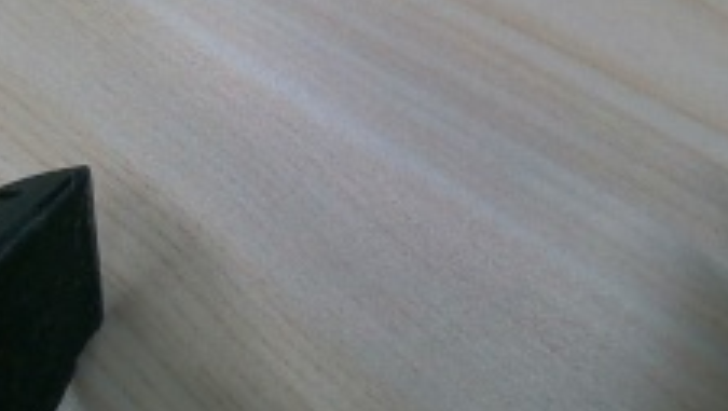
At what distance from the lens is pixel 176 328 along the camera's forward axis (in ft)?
0.33

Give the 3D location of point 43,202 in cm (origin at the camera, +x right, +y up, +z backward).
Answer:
(-3.3, 0.0, -7.3)

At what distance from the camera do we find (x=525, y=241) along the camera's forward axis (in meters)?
0.10

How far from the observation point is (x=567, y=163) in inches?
4.34

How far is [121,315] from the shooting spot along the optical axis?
10.0 cm

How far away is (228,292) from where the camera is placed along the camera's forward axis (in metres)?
0.10

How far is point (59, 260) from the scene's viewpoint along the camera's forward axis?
0.245ft

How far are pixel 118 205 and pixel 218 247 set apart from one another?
0.02 m

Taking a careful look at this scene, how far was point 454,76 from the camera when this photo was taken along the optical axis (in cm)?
11.6

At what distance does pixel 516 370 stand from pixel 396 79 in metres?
0.05

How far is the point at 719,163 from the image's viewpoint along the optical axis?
11.1 centimetres

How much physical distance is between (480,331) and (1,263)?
0.204 feet

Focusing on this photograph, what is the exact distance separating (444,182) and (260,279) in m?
0.03

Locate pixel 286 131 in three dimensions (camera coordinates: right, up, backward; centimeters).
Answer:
(-1.2, 1.2, -11.2)

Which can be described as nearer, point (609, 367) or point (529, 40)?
point (609, 367)

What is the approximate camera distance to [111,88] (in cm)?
11.5

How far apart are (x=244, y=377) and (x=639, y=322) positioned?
0.181 feet

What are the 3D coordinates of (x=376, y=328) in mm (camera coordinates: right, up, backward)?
(2, -17, -100)

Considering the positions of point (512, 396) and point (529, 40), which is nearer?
point (512, 396)
